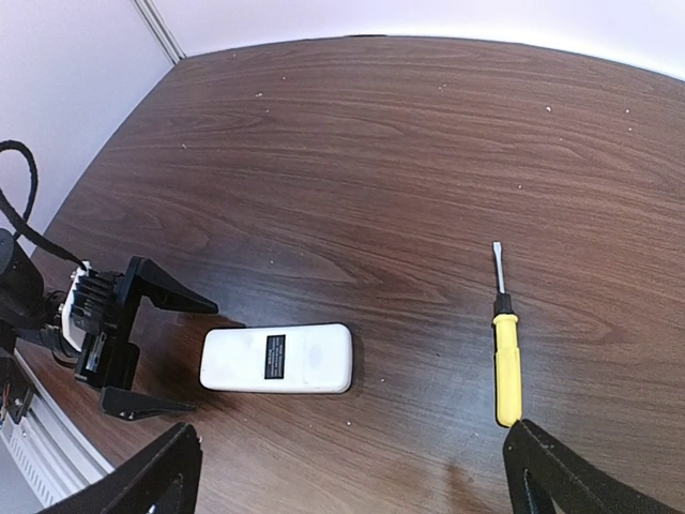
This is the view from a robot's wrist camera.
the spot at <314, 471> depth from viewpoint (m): 0.243
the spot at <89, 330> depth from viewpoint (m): 0.191
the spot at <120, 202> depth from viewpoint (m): 0.478
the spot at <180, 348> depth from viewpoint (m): 0.326
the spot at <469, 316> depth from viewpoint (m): 0.276
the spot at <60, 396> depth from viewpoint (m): 0.334
